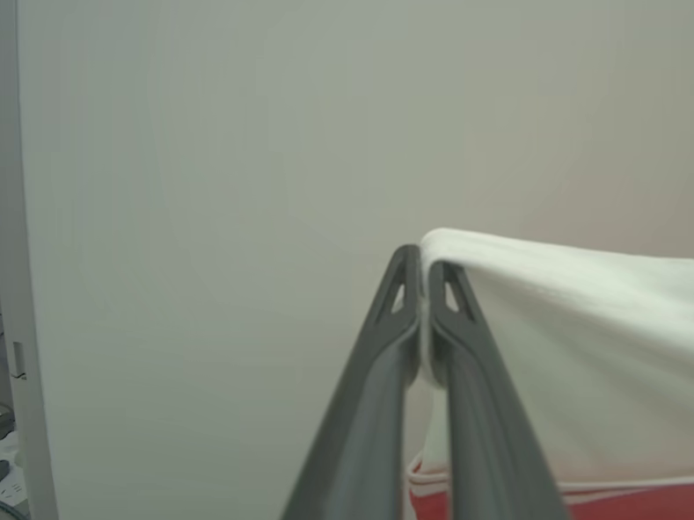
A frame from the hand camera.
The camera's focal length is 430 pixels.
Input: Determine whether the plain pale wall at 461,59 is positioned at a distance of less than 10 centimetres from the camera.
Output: no
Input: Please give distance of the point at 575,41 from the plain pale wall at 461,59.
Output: 5.5 centimetres
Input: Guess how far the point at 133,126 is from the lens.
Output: 24.1 centimetres
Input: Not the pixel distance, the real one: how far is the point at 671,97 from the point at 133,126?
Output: 27.8 centimetres
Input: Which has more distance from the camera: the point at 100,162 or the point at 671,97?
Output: the point at 100,162
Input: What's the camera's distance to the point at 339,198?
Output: 23.5 centimetres
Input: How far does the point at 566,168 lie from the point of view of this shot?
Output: 20.7 centimetres
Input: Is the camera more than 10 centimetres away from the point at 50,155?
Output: yes
